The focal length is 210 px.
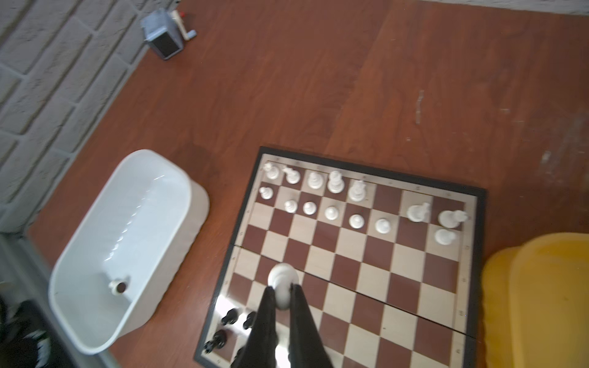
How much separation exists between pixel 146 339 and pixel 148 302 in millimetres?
70

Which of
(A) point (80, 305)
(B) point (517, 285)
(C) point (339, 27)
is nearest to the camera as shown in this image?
(B) point (517, 285)

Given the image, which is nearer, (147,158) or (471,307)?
(471,307)

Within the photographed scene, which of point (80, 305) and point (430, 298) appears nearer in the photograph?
point (430, 298)

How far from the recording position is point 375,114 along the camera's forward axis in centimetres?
31.3

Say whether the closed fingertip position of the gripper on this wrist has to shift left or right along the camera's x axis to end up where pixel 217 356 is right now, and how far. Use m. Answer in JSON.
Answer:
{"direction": "left", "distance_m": 0.081}

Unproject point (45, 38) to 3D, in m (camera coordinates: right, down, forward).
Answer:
(-0.493, -0.276, 0.430)

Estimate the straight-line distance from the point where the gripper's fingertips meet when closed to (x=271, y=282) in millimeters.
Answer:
9

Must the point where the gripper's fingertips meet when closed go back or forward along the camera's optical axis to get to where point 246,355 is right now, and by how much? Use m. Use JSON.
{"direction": "back", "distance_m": 0.036}

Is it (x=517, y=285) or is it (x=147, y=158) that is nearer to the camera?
(x=517, y=285)

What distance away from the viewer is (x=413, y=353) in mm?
212

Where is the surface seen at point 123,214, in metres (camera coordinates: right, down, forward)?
(-0.281, 0.059, 0.368)

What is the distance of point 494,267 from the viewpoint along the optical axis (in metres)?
0.20

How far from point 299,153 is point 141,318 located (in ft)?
1.03

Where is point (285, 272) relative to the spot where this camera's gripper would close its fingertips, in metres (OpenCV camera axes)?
(0.003, -0.007, 0.010)

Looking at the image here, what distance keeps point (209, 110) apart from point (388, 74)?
322 millimetres

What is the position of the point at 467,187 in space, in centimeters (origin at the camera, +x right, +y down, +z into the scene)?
(21.8, 0.9, 24.2)

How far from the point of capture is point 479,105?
10.93 inches

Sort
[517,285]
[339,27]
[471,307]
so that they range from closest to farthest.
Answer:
1. [517,285]
2. [471,307]
3. [339,27]

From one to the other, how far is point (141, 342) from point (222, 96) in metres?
0.41

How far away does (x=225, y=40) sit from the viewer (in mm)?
453

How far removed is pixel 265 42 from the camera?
1.372ft

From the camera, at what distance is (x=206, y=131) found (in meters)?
0.39

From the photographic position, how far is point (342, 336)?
0.23 meters

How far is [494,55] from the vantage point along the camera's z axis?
0.29 meters

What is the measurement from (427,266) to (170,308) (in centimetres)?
35.4

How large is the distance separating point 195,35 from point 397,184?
0.52 m
